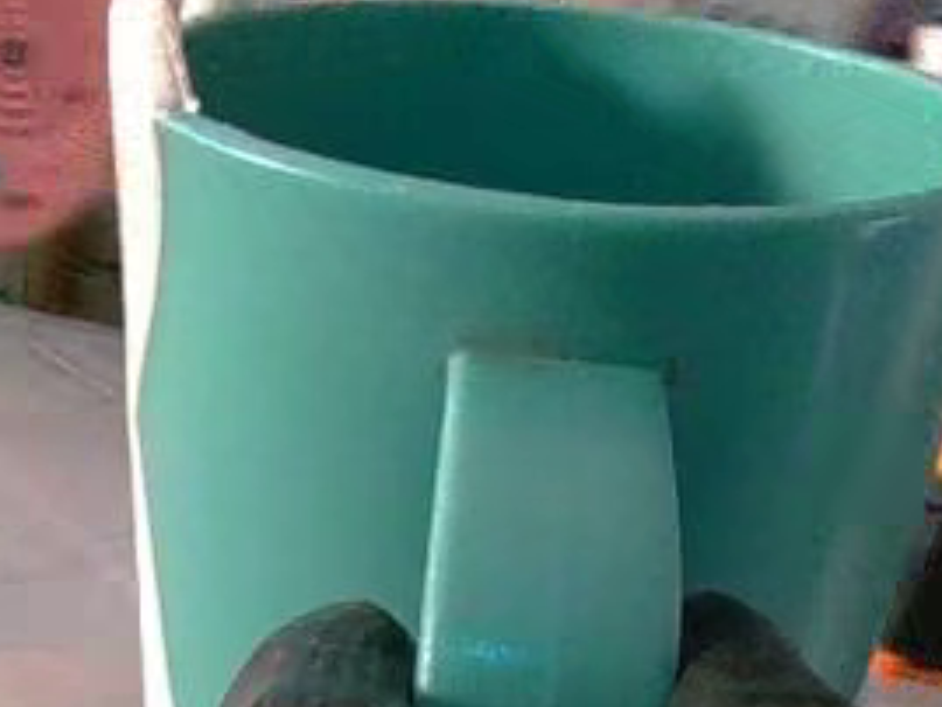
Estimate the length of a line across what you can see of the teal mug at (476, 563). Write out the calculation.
Actual size ≈ 7.2 cm
Edges: (140, 555), (896, 573)
Apparent size = √((896 − 140)² + (573 − 555)²) = 756 px
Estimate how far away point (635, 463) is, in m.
0.088
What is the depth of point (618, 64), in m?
0.175
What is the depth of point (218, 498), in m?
0.121
